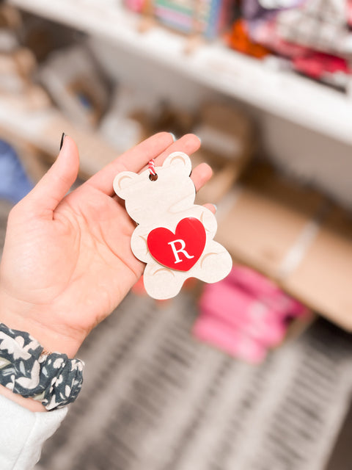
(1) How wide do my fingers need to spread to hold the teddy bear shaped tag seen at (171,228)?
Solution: ~61 millimeters
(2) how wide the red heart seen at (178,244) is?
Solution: ~41 millimeters
